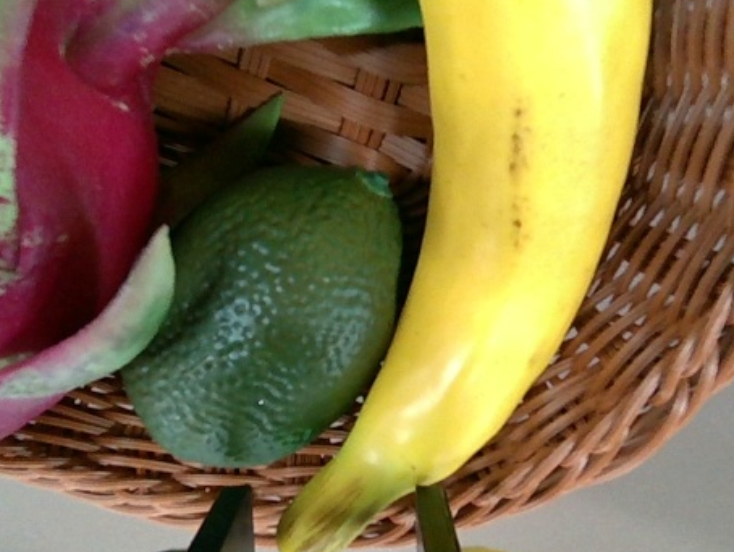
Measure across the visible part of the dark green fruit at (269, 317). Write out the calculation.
Actual size: about 8.1 cm
Edges: (212, 467), (328, 167)
Size in pixels = sqrt((328 - 212)^2 + (467 - 167)^2) = 322 px
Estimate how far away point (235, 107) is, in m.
0.174
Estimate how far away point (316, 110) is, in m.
0.173
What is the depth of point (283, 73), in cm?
17.0
